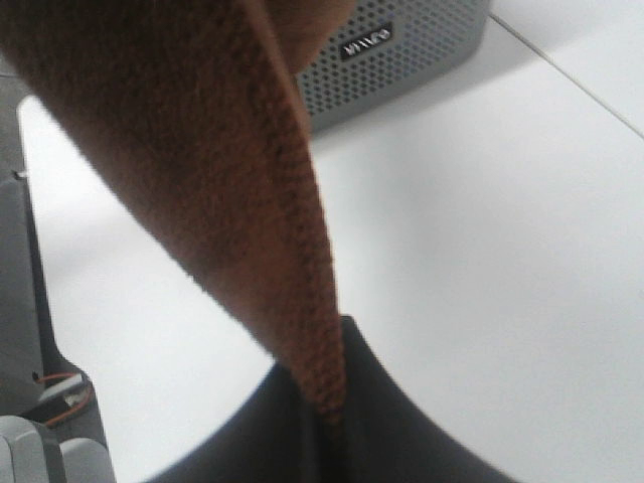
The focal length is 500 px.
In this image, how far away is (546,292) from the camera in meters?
0.413

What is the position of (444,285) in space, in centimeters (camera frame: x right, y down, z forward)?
(10.3, 5.2, 42.6)

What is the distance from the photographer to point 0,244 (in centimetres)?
120.4

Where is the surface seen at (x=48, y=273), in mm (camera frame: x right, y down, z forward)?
(-261, 47, 486)

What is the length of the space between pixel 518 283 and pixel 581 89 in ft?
0.743

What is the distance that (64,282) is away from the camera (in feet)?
1.570

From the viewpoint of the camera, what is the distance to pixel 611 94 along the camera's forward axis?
50.1 centimetres

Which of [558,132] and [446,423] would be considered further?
[558,132]

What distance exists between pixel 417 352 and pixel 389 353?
0.84 inches

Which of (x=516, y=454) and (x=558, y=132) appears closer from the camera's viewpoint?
(x=516, y=454)

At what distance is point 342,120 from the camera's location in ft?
1.716

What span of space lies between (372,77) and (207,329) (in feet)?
0.927

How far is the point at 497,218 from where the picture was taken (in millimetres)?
450

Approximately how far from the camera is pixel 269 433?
7.2 cm

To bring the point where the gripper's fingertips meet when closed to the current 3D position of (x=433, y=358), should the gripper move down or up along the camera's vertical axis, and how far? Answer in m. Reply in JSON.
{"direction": "down", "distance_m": 0.075}

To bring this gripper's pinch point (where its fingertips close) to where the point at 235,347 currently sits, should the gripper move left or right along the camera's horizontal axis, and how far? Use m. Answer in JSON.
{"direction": "left", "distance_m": 0.072}

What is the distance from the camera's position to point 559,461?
0.355 meters

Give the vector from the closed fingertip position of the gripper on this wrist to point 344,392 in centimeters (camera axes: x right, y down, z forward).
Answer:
(0.3, -0.3, -3.7)

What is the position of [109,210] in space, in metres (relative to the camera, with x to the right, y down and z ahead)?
(-0.215, -0.013, 0.511)

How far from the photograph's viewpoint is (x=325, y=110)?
500 mm

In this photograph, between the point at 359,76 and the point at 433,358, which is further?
the point at 359,76

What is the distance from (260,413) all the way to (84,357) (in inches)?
16.48

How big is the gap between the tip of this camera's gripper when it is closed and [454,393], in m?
0.298

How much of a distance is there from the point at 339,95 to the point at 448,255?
0.187 metres

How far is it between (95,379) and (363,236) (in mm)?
259
